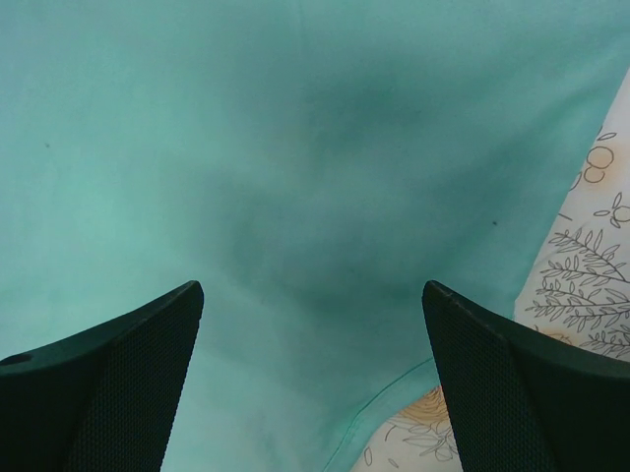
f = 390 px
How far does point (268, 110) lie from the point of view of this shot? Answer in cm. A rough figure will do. ~16 cm
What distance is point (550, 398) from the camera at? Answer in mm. ~67 mm
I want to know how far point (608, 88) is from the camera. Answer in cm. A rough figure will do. ~13 cm
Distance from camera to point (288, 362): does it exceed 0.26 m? no
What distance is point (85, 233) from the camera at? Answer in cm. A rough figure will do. ~20 cm
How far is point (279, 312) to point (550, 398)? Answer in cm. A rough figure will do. ~14 cm
